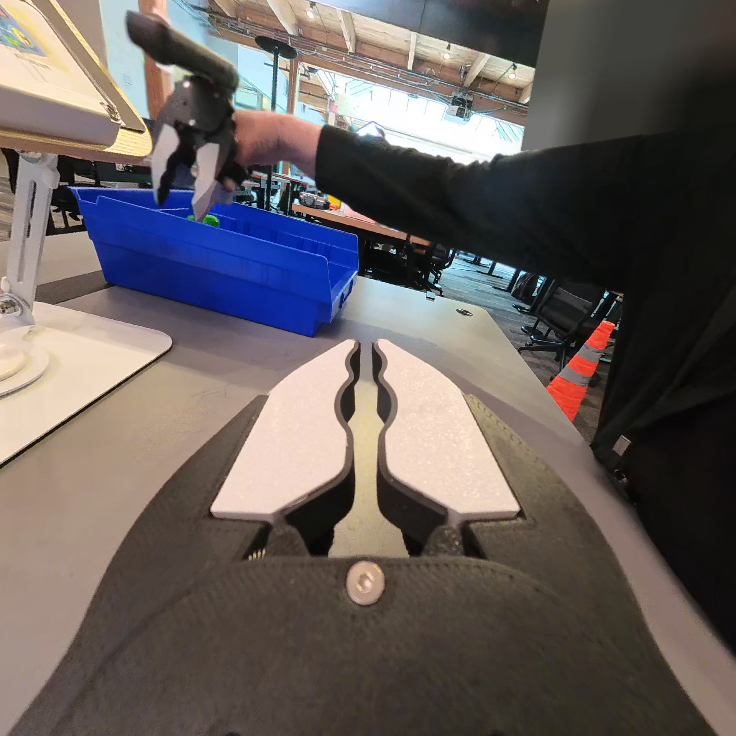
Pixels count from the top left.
### How far does point (730, 249) lie from the point of view of this shot?
[a] 354 millimeters
[b] 225 millimeters
b

### Measure how far point (107, 554) and point (664, 638) are from each other.
[a] 643 millimeters
[b] 298 millimeters
b

### how far away is point (730, 249) from point (454, 6)
[a] 9176 millimeters
[b] 4449 millimeters
b

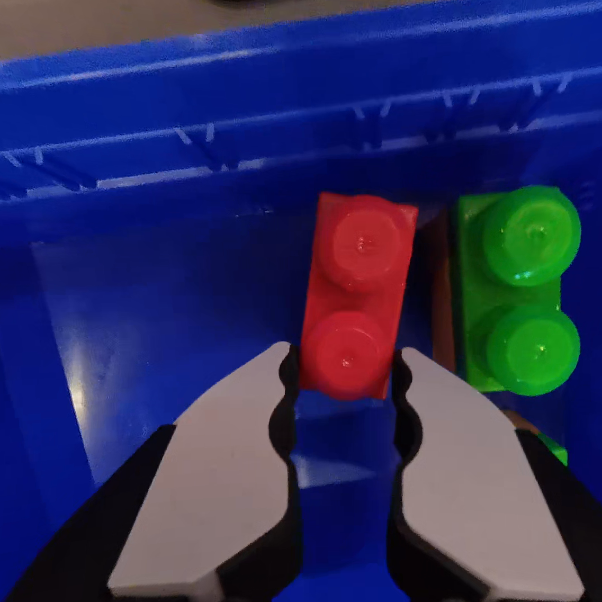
### How far does point (481, 596) lie from the point of view of this shot?
[a] 84 millimeters
[b] 54 millimeters
[c] 131 millimeters
[d] 35 millimeters
b

### Measure how far point (386, 411) and point (483, 172) are from each other.
[a] 25 millimeters
[b] 52 millimeters
[c] 110 millimeters
[d] 231 millimeters
c

### how far away is point (447, 443) from point (360, 490)
[a] 74 millimeters
[b] 132 millimeters
b

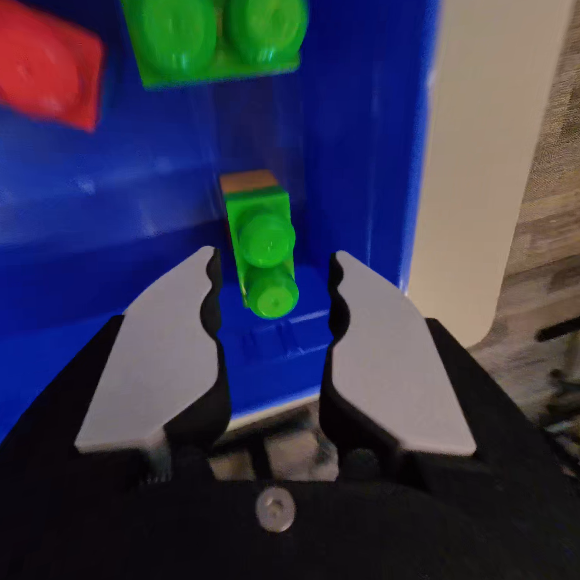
### How far does point (126, 139) lie from the point of view of this shot?
[a] 370 millimeters
[b] 178 millimeters
b

### Measure how far point (126, 139) and point (170, 455) are from each other.
[a] 312 millimeters
[b] 174 millimeters
[c] 558 millimeters
b

### how far away is point (549, 414) from point (62, 432)
[a] 1550 millimeters
[b] 3029 millimeters
b

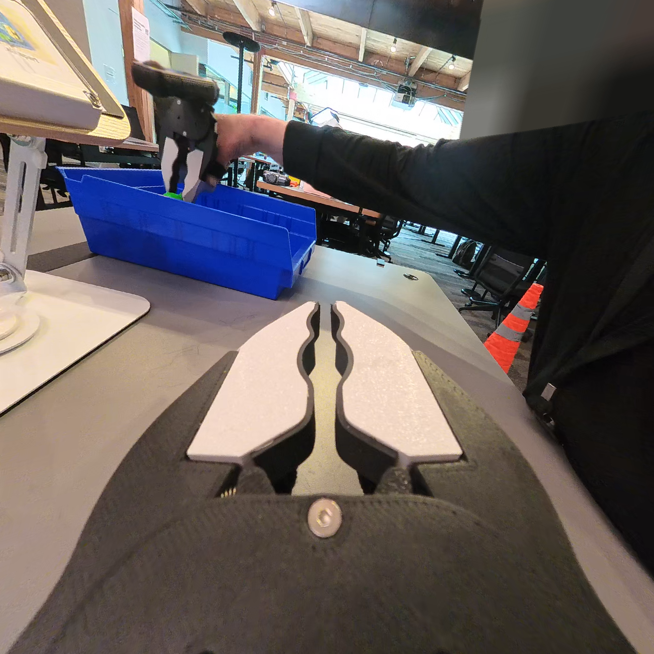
### How far does point (102, 289) lie from the point of view of this shot?
[a] 302 millimeters
[b] 608 millimeters
a

### Measure how far point (158, 178) and point (85, 340) are from each other.
[a] 190 millimeters
[b] 373 millimeters
b

### how far away is point (102, 289) from point (649, 310)
[a] 236 millimeters
[b] 509 millimeters
b

